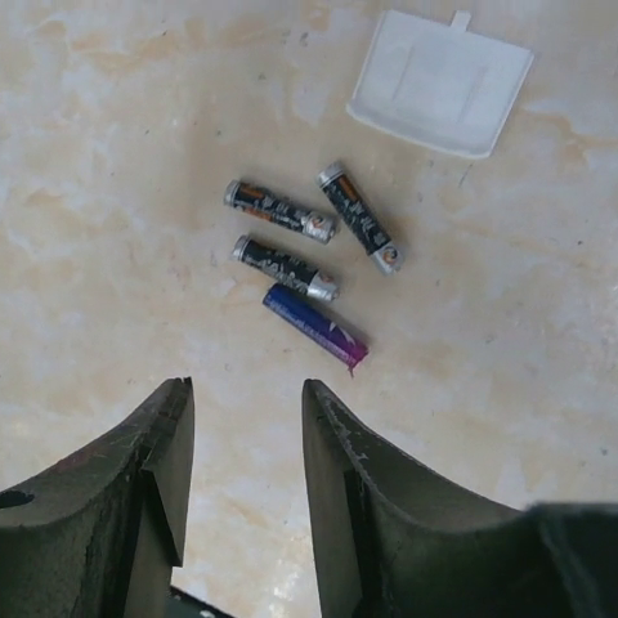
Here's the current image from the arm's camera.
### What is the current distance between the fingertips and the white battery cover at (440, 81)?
11.7 cm

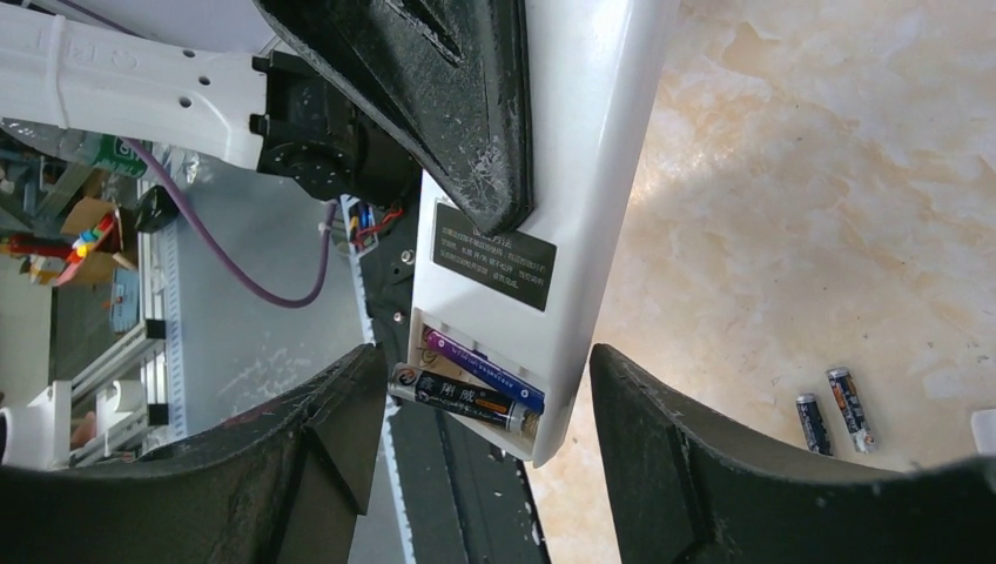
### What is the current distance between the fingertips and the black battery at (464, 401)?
1.4 cm

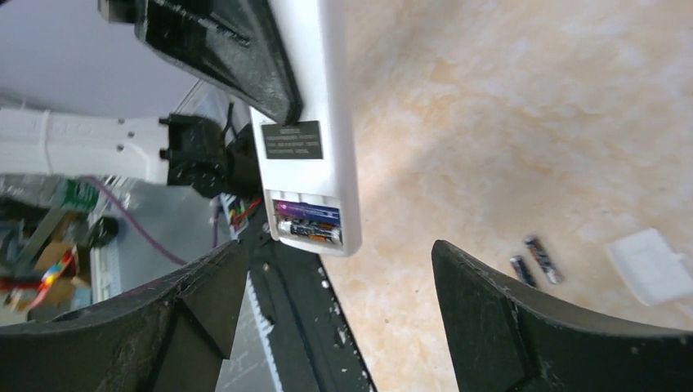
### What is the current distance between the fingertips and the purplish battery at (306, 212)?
3.1 cm

